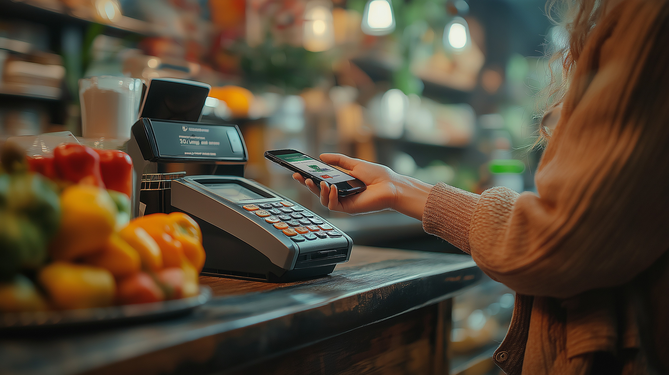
What distance separates the red bell pepper at x=77, y=164 from the camera?
a. 23 centimeters b. 74 centimeters c. 34 centimeters d. 51 centimeters
Answer: b.
What distance separates the orange bell pepper at x=175, y=238 from the camera?
a. 42 centimeters b. 24 centimeters c. 73 centimeters d. 126 centimeters
Answer: c.
What distance separates the yellow bell pepper at x=83, y=222 from the camera?
a. 63 centimeters b. 43 centimeters
Answer: a.
What distance separates the surface at x=657, y=226 from the camera?
a. 163 centimeters b. 41 centimeters c. 82 centimeters
Answer: c.
What distance separates the surface at x=69, y=208 from the camera?
a. 93 centimeters b. 63 centimeters
Answer: b.
